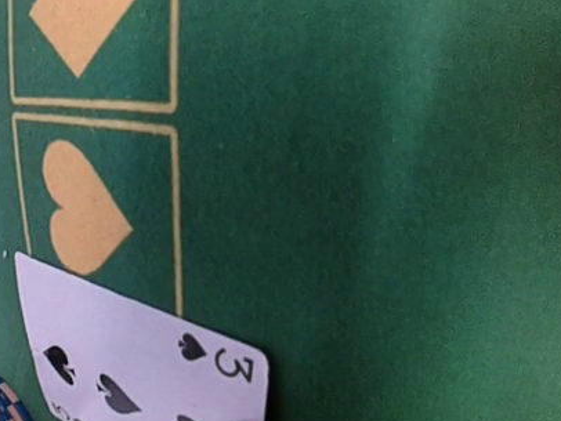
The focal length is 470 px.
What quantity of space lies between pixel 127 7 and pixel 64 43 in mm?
20

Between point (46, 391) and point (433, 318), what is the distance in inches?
5.10

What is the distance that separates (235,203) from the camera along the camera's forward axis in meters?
0.076

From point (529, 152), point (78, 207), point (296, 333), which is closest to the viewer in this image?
point (529, 152)

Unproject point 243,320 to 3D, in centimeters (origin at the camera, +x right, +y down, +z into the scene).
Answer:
(-0.6, 2.0, 8.2)

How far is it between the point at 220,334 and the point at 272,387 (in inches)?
0.55

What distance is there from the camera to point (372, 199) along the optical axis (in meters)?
0.065

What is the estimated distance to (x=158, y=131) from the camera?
80 mm

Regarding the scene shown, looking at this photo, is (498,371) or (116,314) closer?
(498,371)

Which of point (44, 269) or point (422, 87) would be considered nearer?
point (422, 87)

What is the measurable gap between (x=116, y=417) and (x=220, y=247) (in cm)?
7.0

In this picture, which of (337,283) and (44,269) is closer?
(337,283)

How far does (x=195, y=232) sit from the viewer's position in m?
0.082

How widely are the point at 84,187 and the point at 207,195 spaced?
0.033 metres

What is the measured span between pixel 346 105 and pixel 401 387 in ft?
0.145

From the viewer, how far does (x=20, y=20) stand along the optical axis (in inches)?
3.62

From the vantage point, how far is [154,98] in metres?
0.078

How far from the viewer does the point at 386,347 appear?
0.070 meters

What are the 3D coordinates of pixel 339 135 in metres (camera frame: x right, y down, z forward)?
(0.008, -0.010, 0.065)

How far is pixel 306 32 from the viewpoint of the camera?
0.205ft

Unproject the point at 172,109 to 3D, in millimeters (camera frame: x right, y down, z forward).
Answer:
(-18, -17, 77)

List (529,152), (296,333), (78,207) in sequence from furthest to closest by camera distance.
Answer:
(78,207) → (296,333) → (529,152)

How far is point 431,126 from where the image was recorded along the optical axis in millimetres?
58
